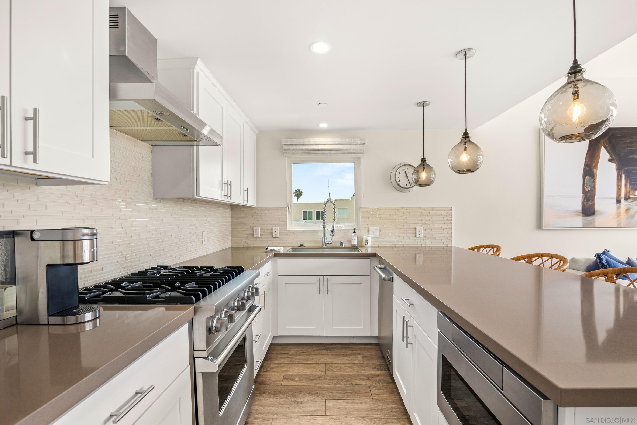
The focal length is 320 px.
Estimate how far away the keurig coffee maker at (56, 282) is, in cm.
97.6
